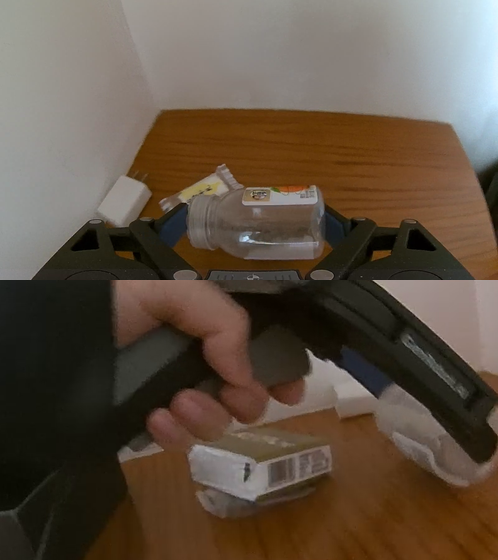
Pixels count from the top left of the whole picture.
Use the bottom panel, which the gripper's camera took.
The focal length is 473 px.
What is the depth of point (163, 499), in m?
0.340
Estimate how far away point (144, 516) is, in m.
0.322
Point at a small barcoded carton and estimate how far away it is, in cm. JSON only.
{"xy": [259, 469], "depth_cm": 25.6}
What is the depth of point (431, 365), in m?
0.168
